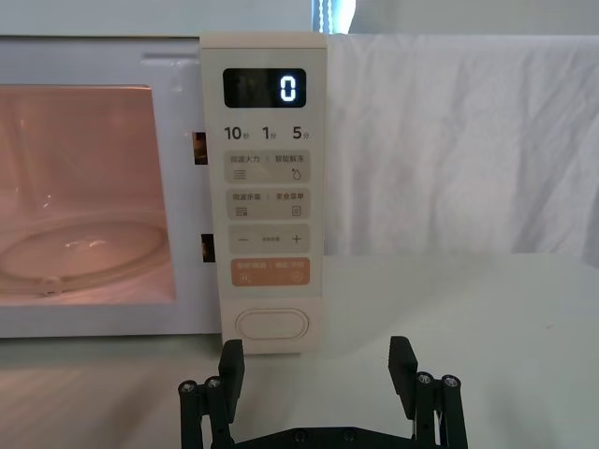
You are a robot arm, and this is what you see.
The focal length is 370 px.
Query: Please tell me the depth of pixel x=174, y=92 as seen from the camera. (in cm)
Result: About 23.3 cm from the camera.
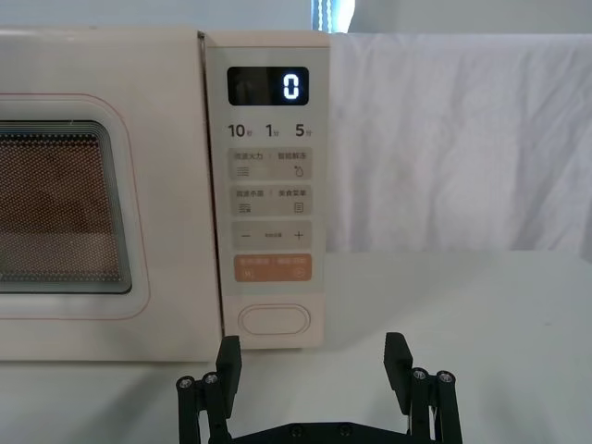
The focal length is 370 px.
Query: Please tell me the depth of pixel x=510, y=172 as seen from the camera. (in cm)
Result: About 58.2 cm from the camera.
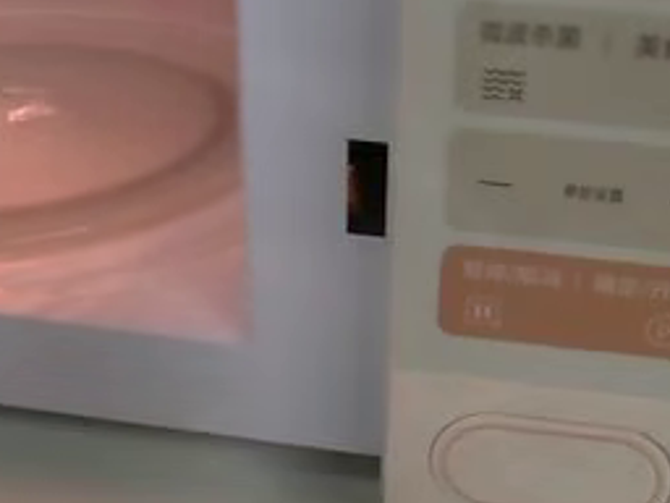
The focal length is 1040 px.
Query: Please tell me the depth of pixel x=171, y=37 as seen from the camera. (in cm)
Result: About 48.2 cm from the camera.
